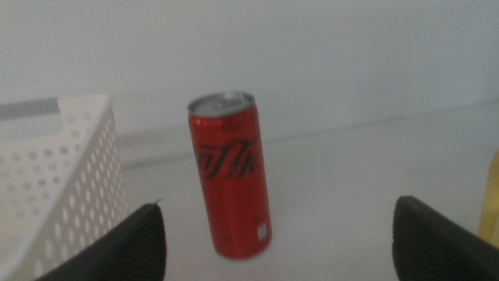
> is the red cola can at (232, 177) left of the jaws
Yes.
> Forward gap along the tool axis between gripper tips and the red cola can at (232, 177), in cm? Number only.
16.6
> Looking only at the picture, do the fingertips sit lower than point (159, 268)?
No.
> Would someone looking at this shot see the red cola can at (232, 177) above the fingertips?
Yes.
